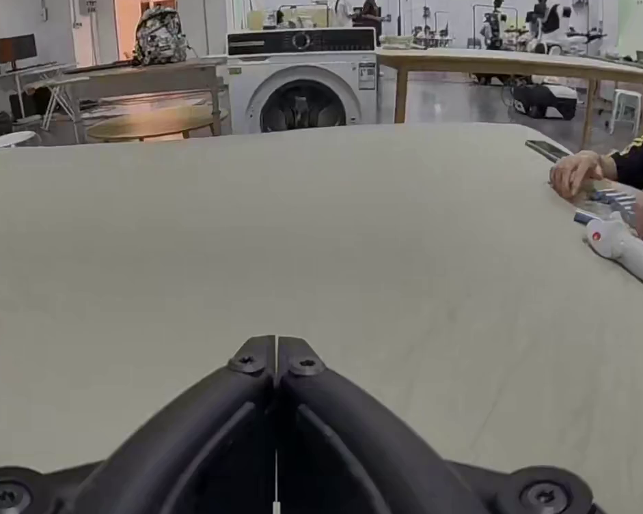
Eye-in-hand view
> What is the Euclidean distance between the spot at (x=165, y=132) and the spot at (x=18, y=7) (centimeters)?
About 536.3 centimeters apart.
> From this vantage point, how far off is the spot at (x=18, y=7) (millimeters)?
Depth: 3720 millimeters.
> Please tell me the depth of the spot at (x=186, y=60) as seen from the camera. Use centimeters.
About 150.9 centimeters from the camera.
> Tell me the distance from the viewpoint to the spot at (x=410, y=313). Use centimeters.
Around 38.7 centimeters.
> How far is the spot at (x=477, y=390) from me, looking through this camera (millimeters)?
The depth is 301 millimeters.
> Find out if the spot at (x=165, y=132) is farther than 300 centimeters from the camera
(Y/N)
N
